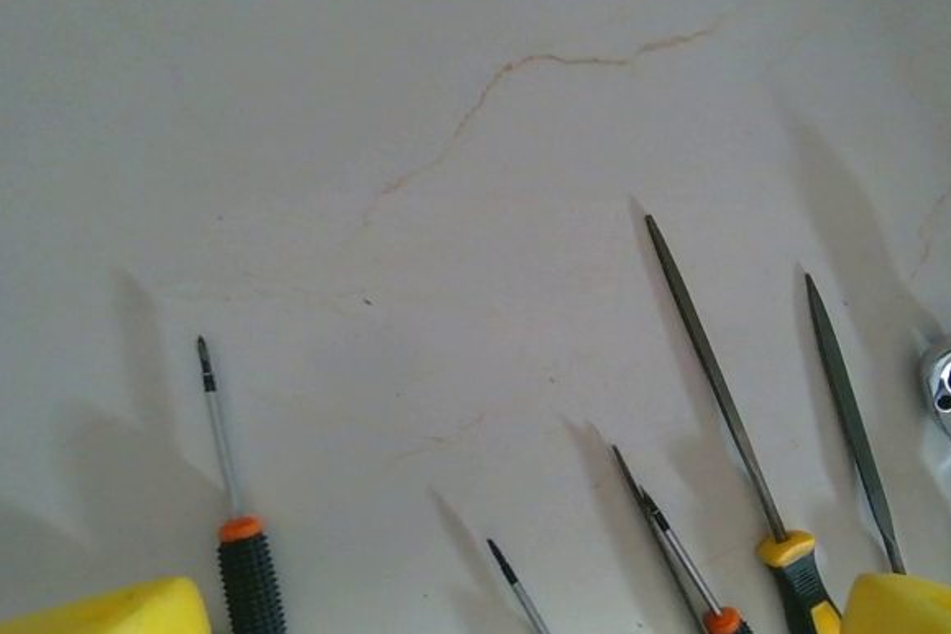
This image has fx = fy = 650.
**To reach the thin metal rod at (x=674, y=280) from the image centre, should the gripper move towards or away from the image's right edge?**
Towards

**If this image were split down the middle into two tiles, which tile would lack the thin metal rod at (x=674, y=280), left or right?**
Left

